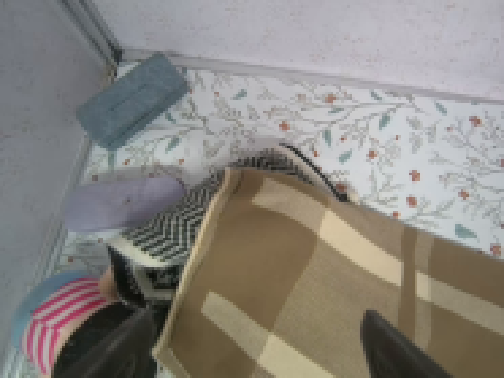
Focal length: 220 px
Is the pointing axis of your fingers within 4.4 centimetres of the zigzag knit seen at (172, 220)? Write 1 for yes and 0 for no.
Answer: 0
